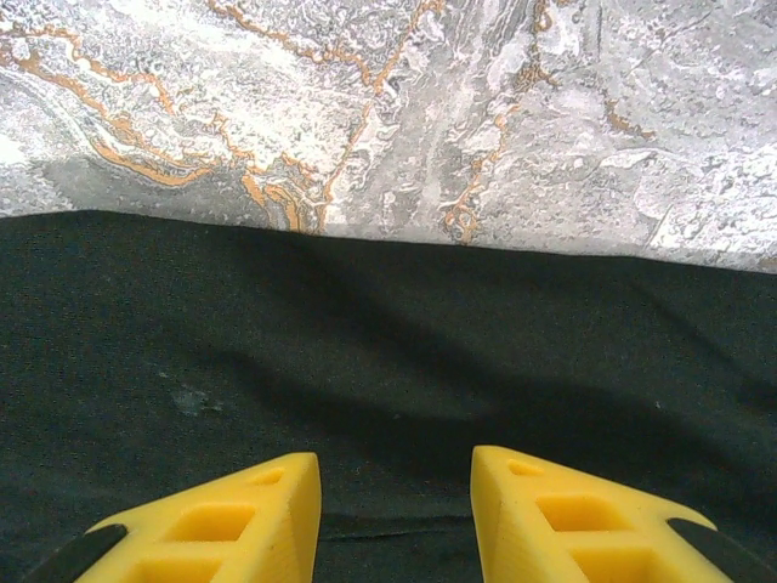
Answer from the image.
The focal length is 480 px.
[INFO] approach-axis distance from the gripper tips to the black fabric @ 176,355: 41 mm
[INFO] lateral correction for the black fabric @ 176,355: 60 mm to the left
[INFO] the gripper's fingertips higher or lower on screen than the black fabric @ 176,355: lower
